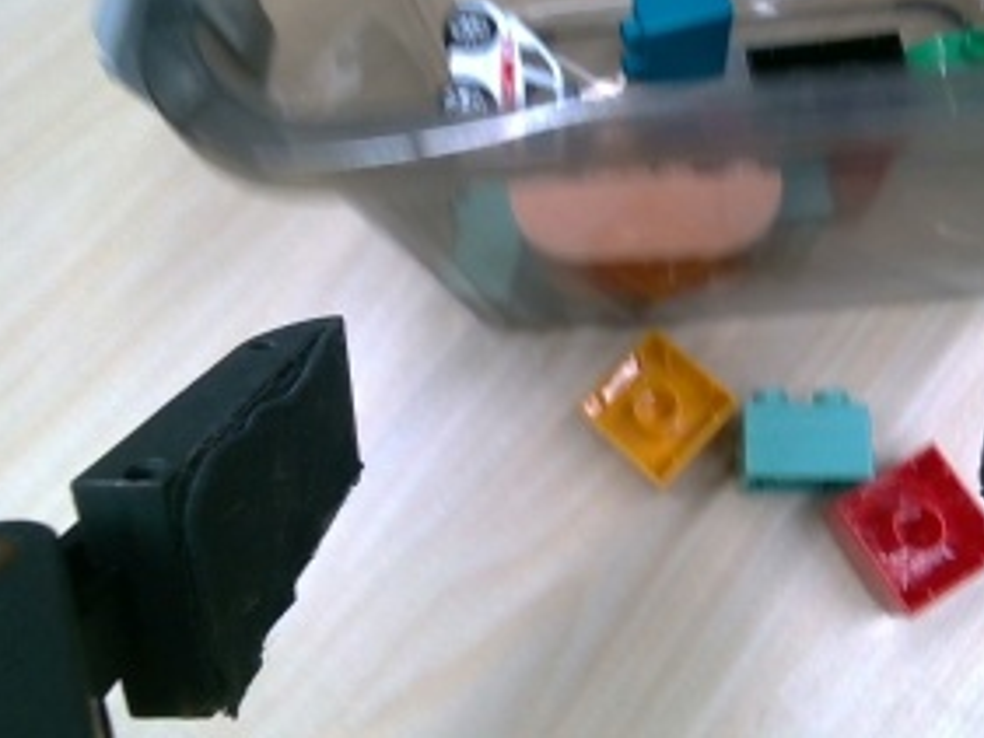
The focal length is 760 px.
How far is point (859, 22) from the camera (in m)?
0.27
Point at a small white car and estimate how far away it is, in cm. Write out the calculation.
Pixel: (506, 78)
Edge pixels: (449, 55), (551, 55)
Span in pixels = 551 - 449 = 102 px
Physical span ≈ 3.1 cm
Distance from the camera = focal length × physical span / span in pixels = 760 × 3.1 / 102 = 23.1 cm
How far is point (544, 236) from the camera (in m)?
0.17
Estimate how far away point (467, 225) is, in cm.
16.1
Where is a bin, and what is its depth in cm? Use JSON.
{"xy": [733, 190], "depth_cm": 14.4}
